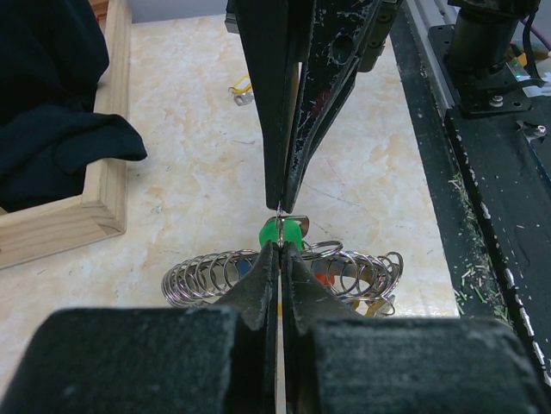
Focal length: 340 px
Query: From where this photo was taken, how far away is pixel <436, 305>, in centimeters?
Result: Approximately 24.9 centimeters.
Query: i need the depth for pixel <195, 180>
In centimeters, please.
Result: Approximately 35.8 centimeters.
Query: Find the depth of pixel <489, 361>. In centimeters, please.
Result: Approximately 3.1 centimeters.
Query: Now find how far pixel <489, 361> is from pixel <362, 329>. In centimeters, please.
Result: Approximately 1.2 centimeters.
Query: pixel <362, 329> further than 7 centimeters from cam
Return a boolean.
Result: False
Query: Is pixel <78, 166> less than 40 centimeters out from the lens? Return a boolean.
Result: True
